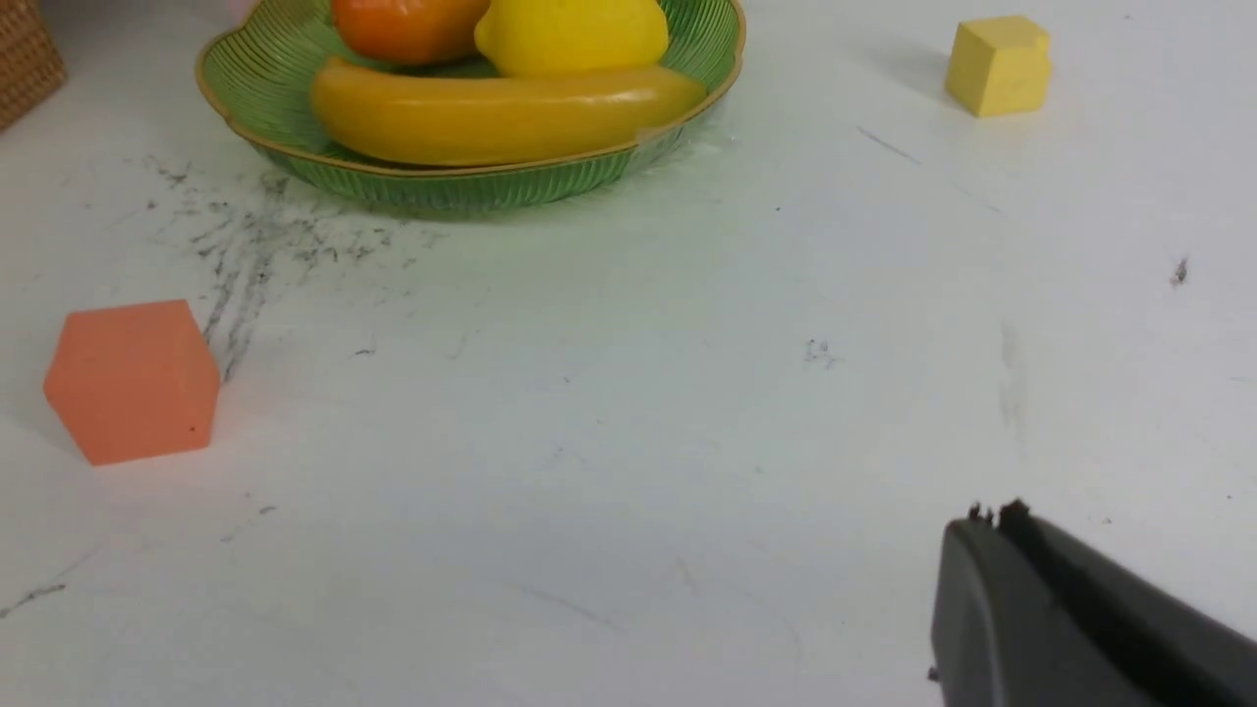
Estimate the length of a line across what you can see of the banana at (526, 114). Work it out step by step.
Physical span ≈ 15.7 cm
Endpoints: (313, 109), (674, 119)
Apparent span = √((674 - 313)² + (119 - 109)²) = 361 px
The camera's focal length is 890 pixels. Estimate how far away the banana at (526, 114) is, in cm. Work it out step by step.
Distance = focal length × physical span / apparent span = 890 × 15.7 / 361 = 38.7 cm
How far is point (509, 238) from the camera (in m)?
0.365
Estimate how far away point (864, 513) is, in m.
0.261
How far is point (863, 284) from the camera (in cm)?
33.8
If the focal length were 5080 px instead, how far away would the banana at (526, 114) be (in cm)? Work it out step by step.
Distance = focal length × physical span / apparent span = 5080 × 15.7 / 361 = 220.9 cm
